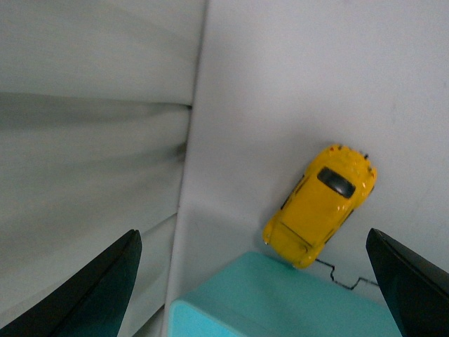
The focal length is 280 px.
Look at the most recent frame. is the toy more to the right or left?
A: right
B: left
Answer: A
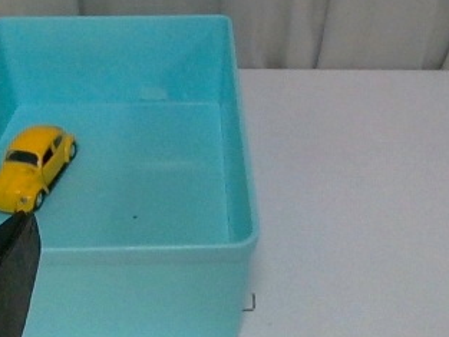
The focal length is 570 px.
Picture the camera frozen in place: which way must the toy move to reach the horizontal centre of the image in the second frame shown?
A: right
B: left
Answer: A
